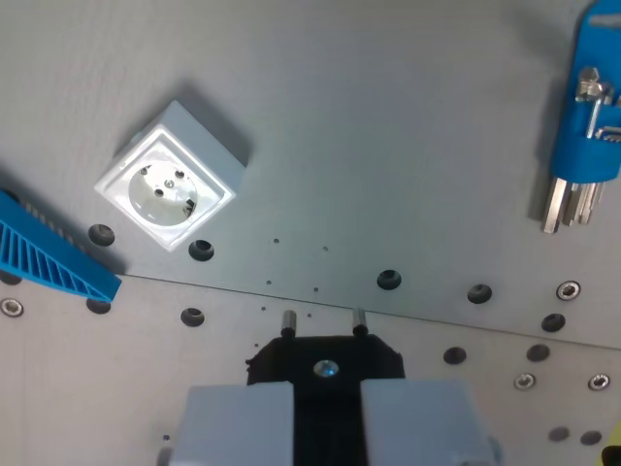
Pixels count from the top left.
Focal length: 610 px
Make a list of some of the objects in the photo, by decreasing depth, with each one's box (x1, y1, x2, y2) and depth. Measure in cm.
1. blue plastic clamp: [0, 191, 121, 302], 38.8 cm
2. blue plastic clamp: [551, 0, 621, 183], 37.5 cm
3. blue hex key set: [542, 0, 621, 233], 37.2 cm
4. white power socket: [95, 101, 245, 250], 36.4 cm

